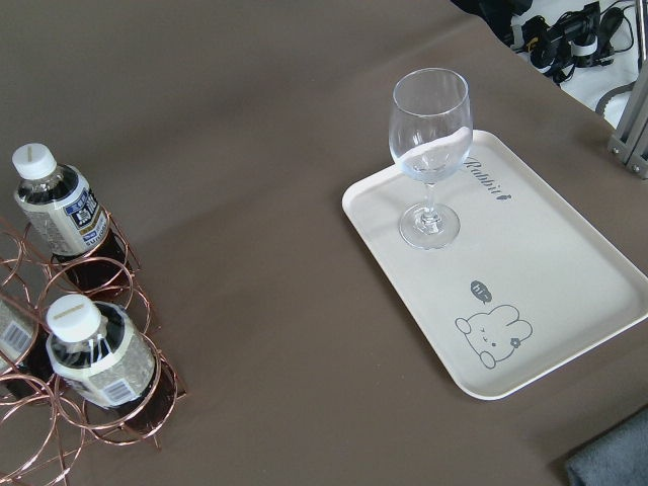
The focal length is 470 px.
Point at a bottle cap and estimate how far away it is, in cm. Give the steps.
Location: (34, 162)
Edges: (25, 144), (42, 177)
Size in pixels = sqrt((42 - 25)**2 + (177 - 144)**2) = 37 px
True size ~ 3.4 cm
Depth = focal length * true size / size in pixels = 470 * 3.4 / 37 = 43.2 cm
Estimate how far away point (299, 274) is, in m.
0.555
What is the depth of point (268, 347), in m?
0.509
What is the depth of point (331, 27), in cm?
83.8
